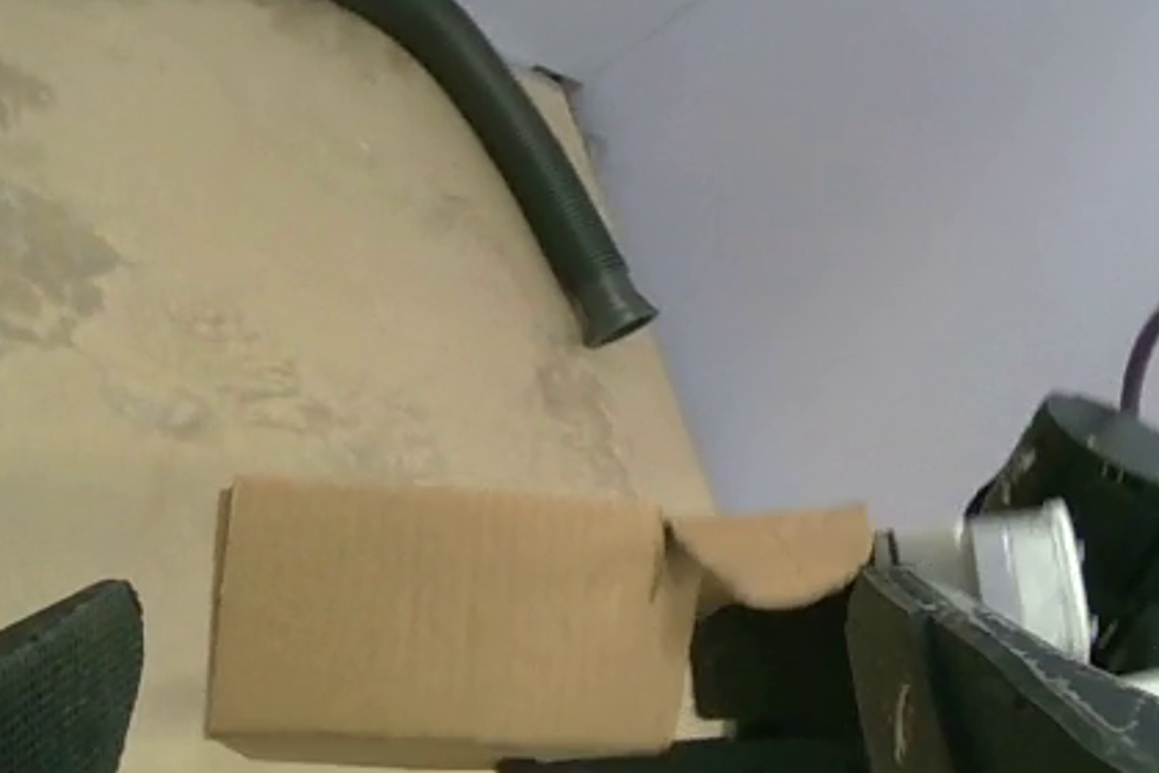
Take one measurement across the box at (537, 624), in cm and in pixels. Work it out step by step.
Real size ≈ 5.2 cm
Opposite edges: (531, 754), (545, 494)
Size in the image = √((545 - 531)² + (754 - 494)²) = 260 px
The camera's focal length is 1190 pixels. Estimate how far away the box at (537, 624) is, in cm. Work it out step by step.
Depth = focal length · real size / size in the image = 1190 · 5.2 / 260 = 23.8 cm
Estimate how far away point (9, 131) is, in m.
0.513
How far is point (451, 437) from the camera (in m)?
0.666
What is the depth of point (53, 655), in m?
0.117
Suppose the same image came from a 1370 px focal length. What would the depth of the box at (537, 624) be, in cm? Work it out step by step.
Depth = focal length · real size / size in the image = 1370 · 5.2 / 260 = 27.4 cm
